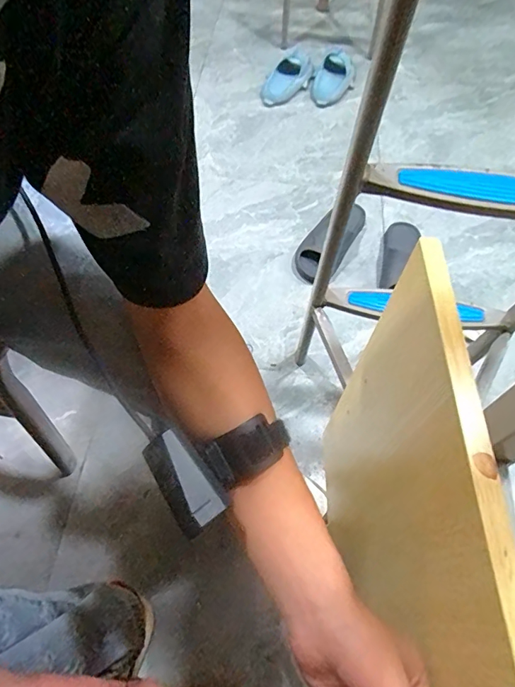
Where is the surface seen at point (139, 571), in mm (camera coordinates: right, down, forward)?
(-198, 382, 753)

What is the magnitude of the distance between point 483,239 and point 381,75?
92.0cm

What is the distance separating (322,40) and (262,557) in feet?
5.837

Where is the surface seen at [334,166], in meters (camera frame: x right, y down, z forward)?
(0.216, -0.497, 1.265)

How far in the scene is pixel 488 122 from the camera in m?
1.432

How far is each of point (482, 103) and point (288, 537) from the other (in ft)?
5.339

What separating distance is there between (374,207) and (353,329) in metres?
0.386

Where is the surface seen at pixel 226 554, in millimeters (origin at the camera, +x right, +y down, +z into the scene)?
(-55, 371, 791)

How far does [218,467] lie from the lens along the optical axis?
1.033 feet

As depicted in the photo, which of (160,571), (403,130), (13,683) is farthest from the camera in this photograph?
(403,130)

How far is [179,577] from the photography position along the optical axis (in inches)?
29.83

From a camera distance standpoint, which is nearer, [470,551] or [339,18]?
[470,551]

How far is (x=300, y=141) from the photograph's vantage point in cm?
133.9

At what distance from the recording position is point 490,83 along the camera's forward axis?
1.457 meters

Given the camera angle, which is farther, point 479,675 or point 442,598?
point 442,598

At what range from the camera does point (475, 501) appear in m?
0.275

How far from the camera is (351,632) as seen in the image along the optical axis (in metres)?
0.293

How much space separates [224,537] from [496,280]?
86.9 centimetres

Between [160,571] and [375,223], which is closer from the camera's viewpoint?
[160,571]

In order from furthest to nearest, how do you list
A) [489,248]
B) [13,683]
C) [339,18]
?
1. [339,18]
2. [489,248]
3. [13,683]

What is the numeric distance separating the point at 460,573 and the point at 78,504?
69.6 centimetres

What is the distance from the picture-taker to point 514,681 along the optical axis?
0.754ft

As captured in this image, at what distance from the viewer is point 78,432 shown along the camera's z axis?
0.855 metres
